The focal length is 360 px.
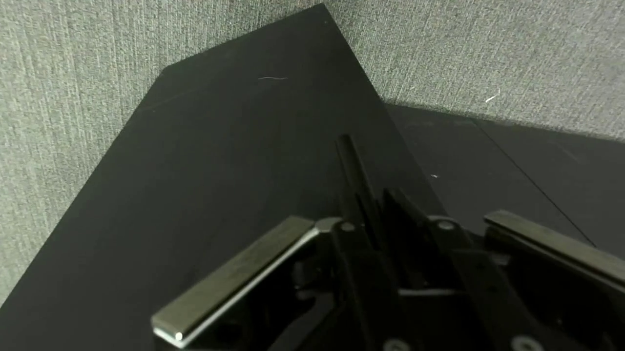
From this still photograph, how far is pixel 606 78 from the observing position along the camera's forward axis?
86.0 centimetres

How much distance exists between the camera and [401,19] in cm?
74.3

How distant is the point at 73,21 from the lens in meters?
0.700

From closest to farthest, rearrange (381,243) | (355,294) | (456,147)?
(355,294)
(381,243)
(456,147)

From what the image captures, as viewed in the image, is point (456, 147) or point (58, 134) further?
point (58, 134)

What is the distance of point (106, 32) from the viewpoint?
71.7 centimetres

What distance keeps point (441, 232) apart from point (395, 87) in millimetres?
761

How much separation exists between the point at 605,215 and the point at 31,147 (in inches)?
46.32

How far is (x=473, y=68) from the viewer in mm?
819

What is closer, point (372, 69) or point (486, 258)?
point (486, 258)

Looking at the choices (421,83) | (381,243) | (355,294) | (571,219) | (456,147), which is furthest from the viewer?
(421,83)

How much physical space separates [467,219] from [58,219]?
3.408 feet

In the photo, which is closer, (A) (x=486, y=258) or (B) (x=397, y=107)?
(A) (x=486, y=258)

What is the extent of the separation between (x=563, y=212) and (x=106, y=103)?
35.82 inches

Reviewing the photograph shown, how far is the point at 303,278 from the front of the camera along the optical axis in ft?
0.361

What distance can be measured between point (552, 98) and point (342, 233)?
977 mm

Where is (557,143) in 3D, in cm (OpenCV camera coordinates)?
(56.0, -7.6, 82.1)

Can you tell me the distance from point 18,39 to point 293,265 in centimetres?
88.6

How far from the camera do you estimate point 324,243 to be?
0.399ft

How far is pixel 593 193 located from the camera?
63.1 cm

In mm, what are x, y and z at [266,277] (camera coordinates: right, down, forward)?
(-13, 29, 102)

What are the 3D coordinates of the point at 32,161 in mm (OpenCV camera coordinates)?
(-685, -38, 876)

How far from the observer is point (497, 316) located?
0.257 ft
